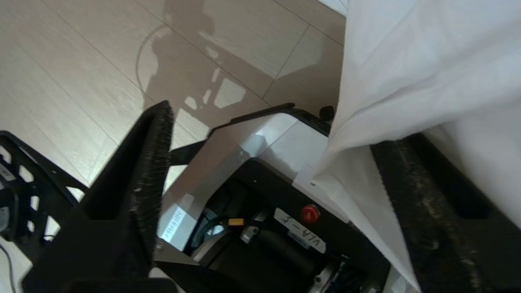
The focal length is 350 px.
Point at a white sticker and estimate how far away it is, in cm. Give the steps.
Position in the image: (298, 229)
Edges: (274, 212), (325, 250)
Size in pixels = √((325 − 274)² + (250 − 212)²) = 64 px
True size ≈ 9.3 cm
Depth = focal length × true size / size in pixels = 350 × 9.3 / 64 = 50.9 cm
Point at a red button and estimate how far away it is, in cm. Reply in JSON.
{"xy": [310, 211], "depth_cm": 51.5}
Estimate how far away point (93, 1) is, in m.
1.046
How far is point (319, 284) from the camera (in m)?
0.491
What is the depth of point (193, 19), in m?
0.870
